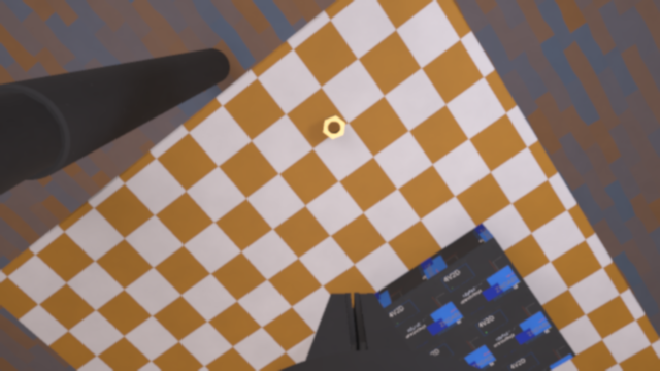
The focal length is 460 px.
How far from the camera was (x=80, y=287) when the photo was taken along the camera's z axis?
49.3 centimetres

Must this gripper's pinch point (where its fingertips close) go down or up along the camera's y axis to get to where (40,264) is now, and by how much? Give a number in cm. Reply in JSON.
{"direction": "down", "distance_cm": 3.8}

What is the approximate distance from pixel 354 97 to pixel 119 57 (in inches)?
38.94

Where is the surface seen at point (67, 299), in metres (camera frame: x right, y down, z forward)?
(-0.282, 0.123, 0.497)

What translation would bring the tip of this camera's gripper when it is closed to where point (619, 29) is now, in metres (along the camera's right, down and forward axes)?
(0.757, -0.457, 1.059)

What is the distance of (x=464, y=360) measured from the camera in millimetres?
495

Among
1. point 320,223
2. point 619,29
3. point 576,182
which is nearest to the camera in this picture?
point 320,223

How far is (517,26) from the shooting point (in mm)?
1212

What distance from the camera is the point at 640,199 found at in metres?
1.380

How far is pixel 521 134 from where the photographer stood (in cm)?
45.5

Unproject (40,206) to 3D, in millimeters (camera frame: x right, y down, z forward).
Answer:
(-832, 61, 1330)

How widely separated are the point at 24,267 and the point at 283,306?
0.898 ft

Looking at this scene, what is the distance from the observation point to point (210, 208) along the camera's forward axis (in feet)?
1.540

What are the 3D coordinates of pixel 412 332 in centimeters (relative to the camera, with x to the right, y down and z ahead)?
(8.5, 15.3, 48.2)

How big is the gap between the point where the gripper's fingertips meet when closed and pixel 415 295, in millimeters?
321

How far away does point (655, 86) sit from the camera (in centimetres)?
127.3

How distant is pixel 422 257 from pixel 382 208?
2.84 inches

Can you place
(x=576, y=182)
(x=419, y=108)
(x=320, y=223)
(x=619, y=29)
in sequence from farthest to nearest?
(x=576, y=182) → (x=619, y=29) → (x=320, y=223) → (x=419, y=108)

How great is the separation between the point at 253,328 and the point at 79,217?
0.218 metres

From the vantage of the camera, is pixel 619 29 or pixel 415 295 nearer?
pixel 415 295

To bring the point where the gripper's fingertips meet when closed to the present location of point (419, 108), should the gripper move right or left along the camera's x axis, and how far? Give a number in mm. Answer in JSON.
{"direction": "right", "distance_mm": 78}

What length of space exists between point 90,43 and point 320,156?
101.4 cm

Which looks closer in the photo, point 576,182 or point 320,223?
point 320,223

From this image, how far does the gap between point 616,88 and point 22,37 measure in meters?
1.584

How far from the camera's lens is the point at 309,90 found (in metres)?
0.435

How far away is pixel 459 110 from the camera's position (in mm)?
445
